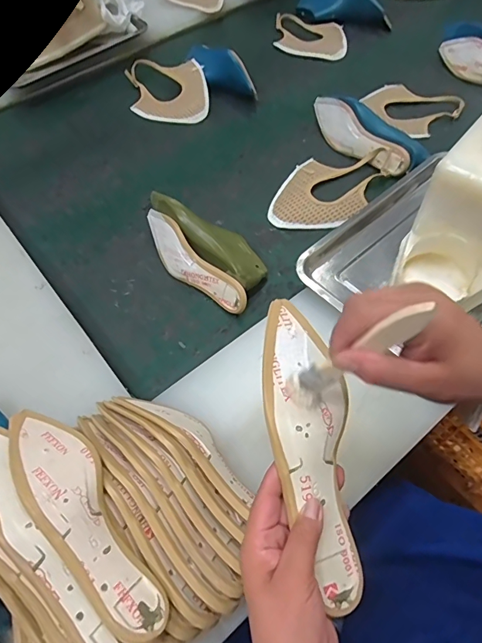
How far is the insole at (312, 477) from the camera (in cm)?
34.0
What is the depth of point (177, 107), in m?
0.94
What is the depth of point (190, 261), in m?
0.65
